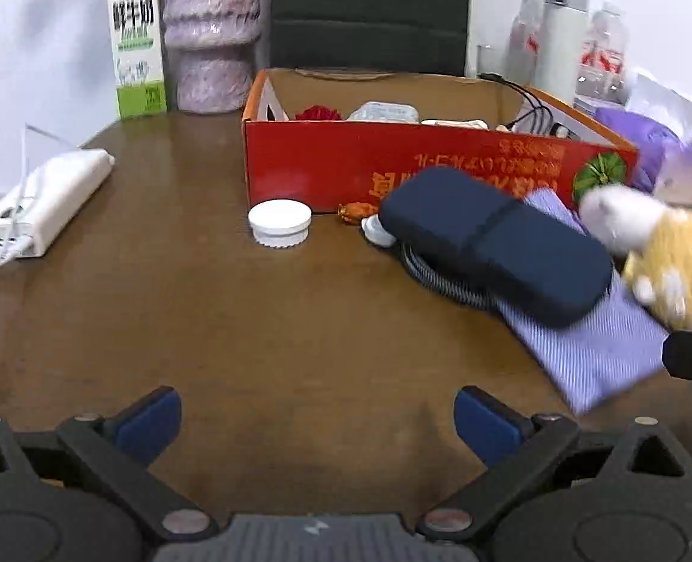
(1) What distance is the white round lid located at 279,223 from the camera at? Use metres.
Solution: The estimated depth of the white round lid located at 279,223 from the camera is 0.280 meters.
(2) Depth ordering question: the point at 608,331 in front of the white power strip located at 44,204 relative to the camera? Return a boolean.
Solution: true
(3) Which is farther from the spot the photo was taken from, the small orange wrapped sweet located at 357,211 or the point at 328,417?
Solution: In terms of distance to the camera, between the small orange wrapped sweet located at 357,211 and the point at 328,417 the larger belongs to the small orange wrapped sweet located at 357,211.
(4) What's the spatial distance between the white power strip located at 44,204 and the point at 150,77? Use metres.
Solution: The distance separating the white power strip located at 44,204 and the point at 150,77 is roughly 0.349 meters.
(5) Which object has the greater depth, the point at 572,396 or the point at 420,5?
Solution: Comparing how far the point at 572,396 and the point at 420,5 are from the camera, the farther is the point at 420,5.
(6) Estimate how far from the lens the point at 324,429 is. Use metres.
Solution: The depth of the point at 324,429 is 0.177 meters.
